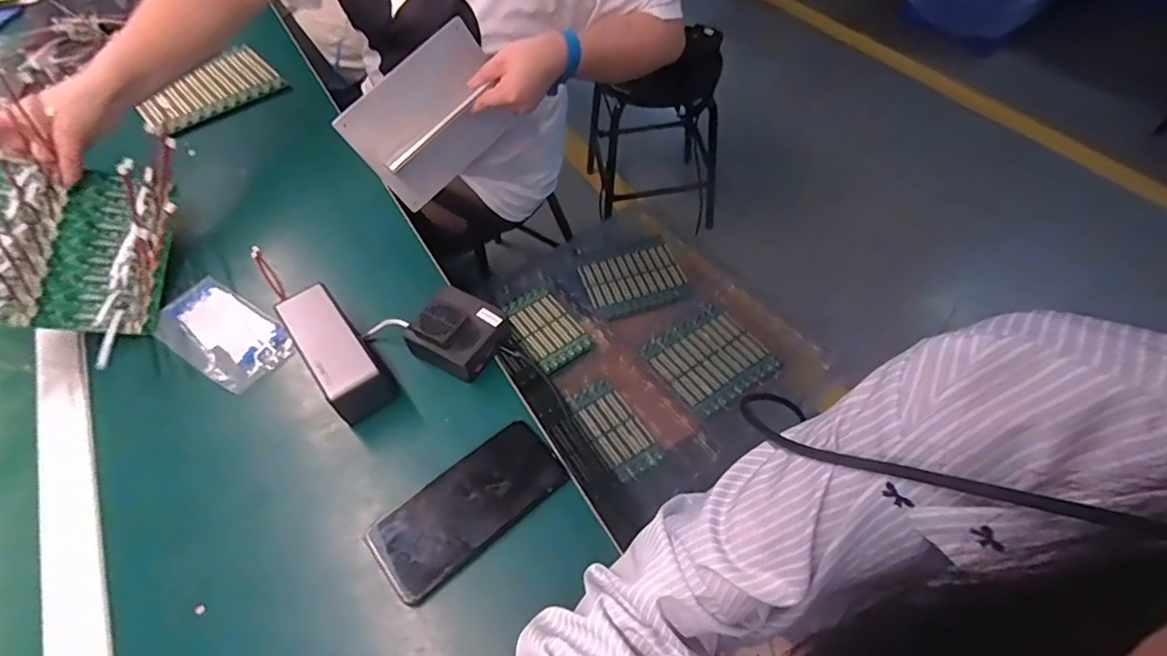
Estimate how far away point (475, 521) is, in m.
0.450
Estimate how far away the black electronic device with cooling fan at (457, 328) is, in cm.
53.8
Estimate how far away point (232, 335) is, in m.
0.570
